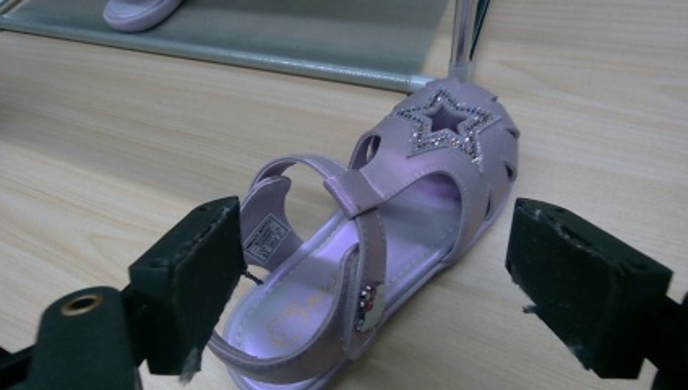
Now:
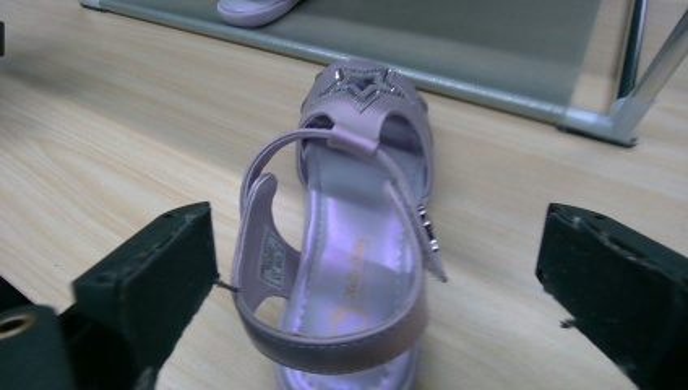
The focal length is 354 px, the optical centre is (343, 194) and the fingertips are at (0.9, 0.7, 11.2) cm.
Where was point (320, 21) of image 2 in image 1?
[206, 16]
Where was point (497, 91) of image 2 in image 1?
[353, 68]
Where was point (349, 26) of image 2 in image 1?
[232, 17]
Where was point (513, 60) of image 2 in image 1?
[376, 32]
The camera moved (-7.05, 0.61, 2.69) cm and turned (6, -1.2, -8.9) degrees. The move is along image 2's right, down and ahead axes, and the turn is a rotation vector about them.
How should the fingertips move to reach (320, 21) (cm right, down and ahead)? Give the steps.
In image 1: (206, 16)
Lens distortion: small
With the camera's turn undone = (206, 16) rotated by (-6, 1.2, 8.9) degrees = (245, 44)
Shift in x = 245 - 320 = -75 px
Pixels from centre = 245 - 343 = -98 px
Depth = (focal length * move right - pixels from centre * move ahead) / shift = (354 * (-7.05) - (-98) * 2.69) / (-75) = (-2495.7 - (-263.62)) / (-75) = -2232.08 / (-75) = 29.8 cm
Right of the camera = (x - centre x) * depth / focal length = (320 - 343) * 29.8 / 354 = -1.9 cm
Down from the camera = (y - centre y) * depth / focal length = (21 - 194) * 29.8 / 354 = -14.6 cm
Offset = (right, down, depth) - fingertips = (-1.9, -14.6, 29.8) - (0.9, 0.7, 11.2) = (-2.8, -15.3, 18.6) cm
Between the fingers? no
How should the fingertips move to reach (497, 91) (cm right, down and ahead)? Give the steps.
In image 1: (353, 68)
Lens distortion: small
With the camera's turn undone = (353, 68) rotated by (-6, 1.2, 8.9) degrees = (376, 112)
Shift in x = 376 - 497 = -121 px
Pixels from centre = 376 - 343 = 33 px
Depth = (focal length * move right - pixels from centre * move ahead) / shift = (354 * (-7.05) - 33 * 2.69) / (-121) = (-2495.7 - 88.77) / (-121) = -2584.47 / (-121) = 21.4 cm
Right of the camera = (x - centre x) * depth / focal length = (497 - 343) * 21.4 / 354 = 9.3 cm
Down from the camera = (y - centre y) * depth / focal length = (91 - 194) * 21.4 / 354 = -6.2 cm
Offset = (right, down, depth) - fingertips = (9.3, -6.2, 21.4) - (0.9, 0.7, 11.2) = (8.4, -6.9, 10.2) cm
Between the fingers? no
